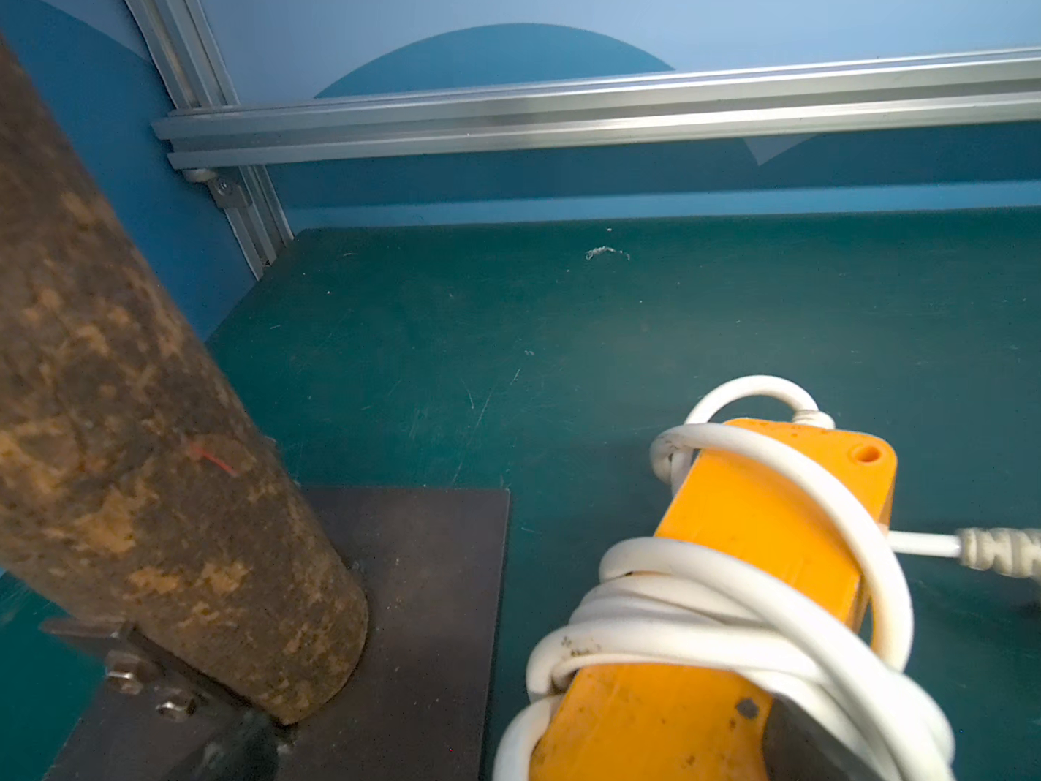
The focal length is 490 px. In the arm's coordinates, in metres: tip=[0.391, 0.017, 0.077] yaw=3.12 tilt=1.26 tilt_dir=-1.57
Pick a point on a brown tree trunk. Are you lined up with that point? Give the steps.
Brown tree trunk: pixel (28, 397)
Going straight down, the gripper lands at: (514, 708)
Error right in the picture ≈ -0.070 m
Error up in the picture ≈ 0.025 m
Picture right, in the arm's axes = (cos(yaw), sin(yaw)) = (cos(3.12), sin(3.12)) = (-1.000, 0.022)
Picture up, in the arm's axes = (-sin(yaw), cos(yaw)) = (-0.022, -1.000)
Move = error right × picture right + error up × picture up = -0.070 × (-1.000, 0.022) + 0.025 × (-0.022, -1.000) = (0.069, -0.027) m
New position = tip + move = (0.391, 0.017) + (0.069, -0.027) = (0.460, -0.010) m
Distance to move = √(0.069² + (-0.027)²) = 0.074 m
Lined up (within 0.02 m)? 0.074 ≥ 0.02, so no
